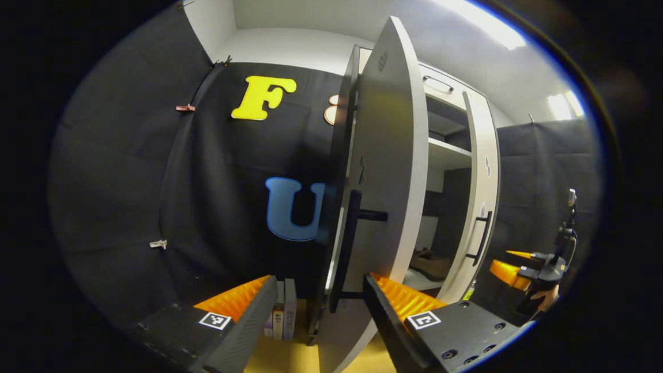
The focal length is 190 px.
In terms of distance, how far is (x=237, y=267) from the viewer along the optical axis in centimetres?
75.5

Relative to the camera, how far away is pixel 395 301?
91 millimetres

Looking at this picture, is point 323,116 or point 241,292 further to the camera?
point 323,116

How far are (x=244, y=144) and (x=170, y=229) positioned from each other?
0.616 m

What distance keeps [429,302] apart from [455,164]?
669 millimetres

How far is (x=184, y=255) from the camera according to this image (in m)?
0.648

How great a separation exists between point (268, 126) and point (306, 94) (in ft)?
0.986

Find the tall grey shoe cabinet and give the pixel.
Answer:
[448, 154]

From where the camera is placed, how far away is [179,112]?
1.974 ft

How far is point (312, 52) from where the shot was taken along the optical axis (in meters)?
0.906

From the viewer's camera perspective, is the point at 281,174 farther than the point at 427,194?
Yes

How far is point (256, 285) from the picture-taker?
0.114m

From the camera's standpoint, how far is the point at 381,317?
83 mm

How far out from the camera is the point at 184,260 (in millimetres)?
645

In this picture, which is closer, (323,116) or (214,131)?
(214,131)

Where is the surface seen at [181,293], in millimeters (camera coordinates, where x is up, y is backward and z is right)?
(-699, -610, -852)

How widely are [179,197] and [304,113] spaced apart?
78.1 centimetres

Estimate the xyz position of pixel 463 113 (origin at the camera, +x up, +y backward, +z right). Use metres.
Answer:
(0.288, -0.466, 0.457)
